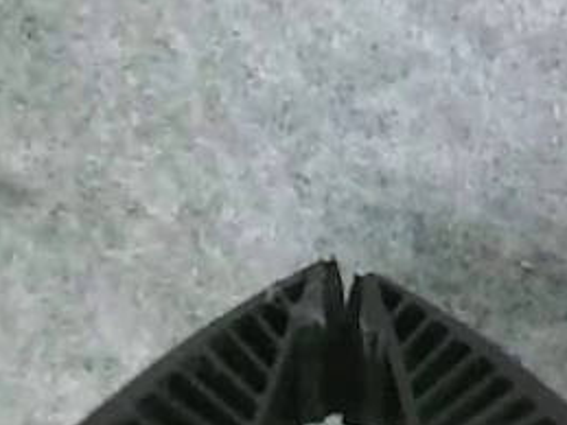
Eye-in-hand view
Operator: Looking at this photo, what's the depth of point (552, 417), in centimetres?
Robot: 10.0
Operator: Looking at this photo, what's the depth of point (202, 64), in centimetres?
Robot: 16.0
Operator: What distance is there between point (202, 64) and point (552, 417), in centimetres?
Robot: 8.5
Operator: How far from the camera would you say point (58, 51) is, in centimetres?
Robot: 16.2
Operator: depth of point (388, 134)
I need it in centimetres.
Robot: 15.7
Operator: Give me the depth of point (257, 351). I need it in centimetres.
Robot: 12.1
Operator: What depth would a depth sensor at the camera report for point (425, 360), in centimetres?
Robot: 11.3
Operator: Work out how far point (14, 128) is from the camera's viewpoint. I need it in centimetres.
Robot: 16.1
